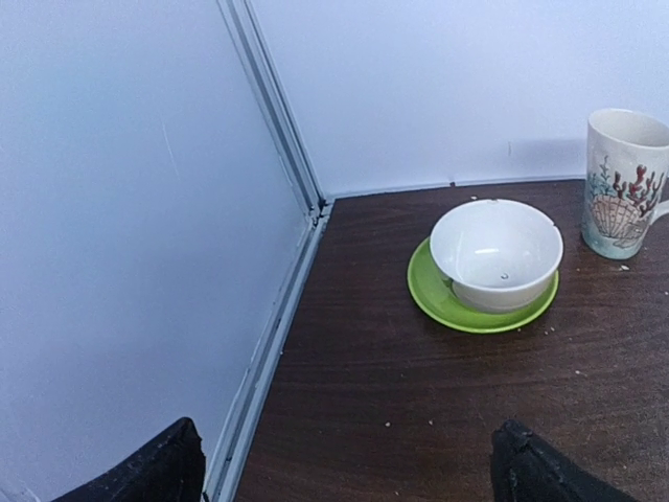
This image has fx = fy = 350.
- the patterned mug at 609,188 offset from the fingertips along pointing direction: 20.2 cm
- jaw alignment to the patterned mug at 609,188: 24.3 cm right / 4.2 cm up
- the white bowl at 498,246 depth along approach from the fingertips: 24.1 cm
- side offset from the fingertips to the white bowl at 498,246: 14.9 cm right
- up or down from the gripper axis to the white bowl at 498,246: down
